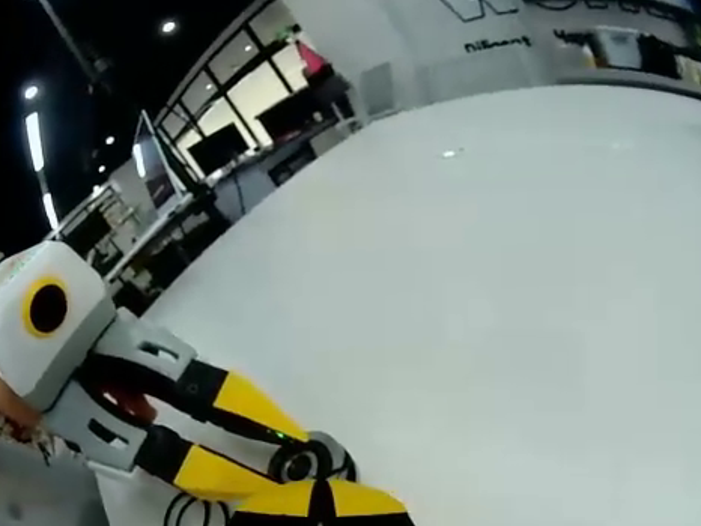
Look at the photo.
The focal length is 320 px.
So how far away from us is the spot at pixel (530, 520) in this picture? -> Estimated at 75 mm.
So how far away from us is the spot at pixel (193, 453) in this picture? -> Estimated at 103 mm.
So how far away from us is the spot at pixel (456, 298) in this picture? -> Estimated at 196 mm.
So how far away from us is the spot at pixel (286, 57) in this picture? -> Estimated at 2740 mm.
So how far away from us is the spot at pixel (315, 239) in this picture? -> Estimated at 376 mm.
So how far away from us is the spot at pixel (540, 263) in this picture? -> Estimated at 188 mm.
